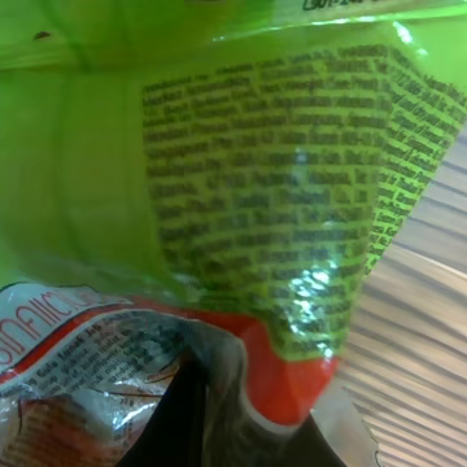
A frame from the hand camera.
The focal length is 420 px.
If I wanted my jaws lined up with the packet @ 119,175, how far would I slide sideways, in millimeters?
About 22 millimeters to the left, I think.
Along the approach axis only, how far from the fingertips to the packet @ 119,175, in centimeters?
Approx. 1.5 centimeters.
